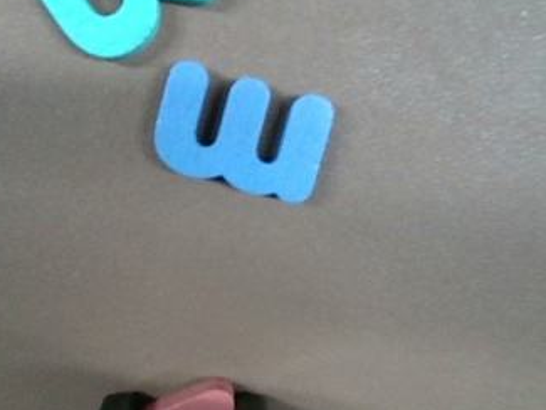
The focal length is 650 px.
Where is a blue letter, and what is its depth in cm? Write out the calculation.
Location: (229, 158)
Opposite edges: (228, 182), (255, 79)
Size in pixels = sqrt((255 - 228)^2 + (182 - 79)^2) = 106 px
True size ≈ 2.3 cm
Depth = focal length * true size / size in pixels = 650 * 2.3 / 106 = 14.1 cm
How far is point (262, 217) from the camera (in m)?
0.151
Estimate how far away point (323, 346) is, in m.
0.155
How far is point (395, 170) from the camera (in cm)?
14.9
